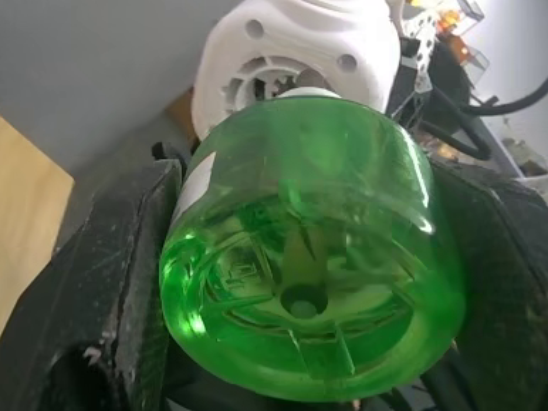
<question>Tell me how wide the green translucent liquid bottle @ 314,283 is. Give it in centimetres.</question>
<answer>3.9 cm</answer>
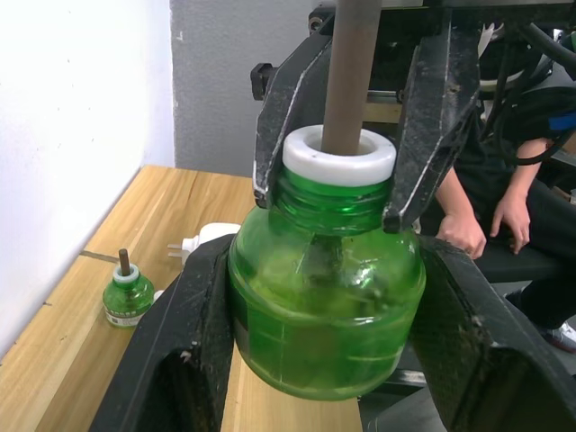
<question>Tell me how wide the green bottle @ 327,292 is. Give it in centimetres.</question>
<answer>4.0 cm</answer>
